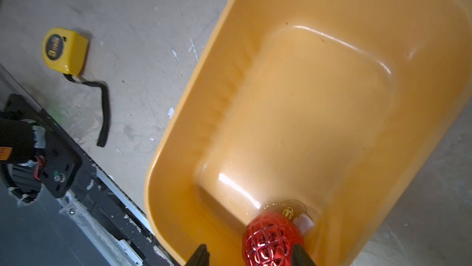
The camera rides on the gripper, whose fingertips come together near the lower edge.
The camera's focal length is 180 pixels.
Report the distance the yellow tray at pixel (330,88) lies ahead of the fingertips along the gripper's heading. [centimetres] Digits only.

11.9

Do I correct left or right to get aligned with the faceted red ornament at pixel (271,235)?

right

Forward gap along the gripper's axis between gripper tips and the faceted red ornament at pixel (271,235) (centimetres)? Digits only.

3.7

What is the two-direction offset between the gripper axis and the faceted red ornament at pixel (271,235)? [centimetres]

1.7 right / 2.9 down

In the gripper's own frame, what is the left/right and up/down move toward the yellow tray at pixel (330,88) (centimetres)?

7.9 right / 6.5 up

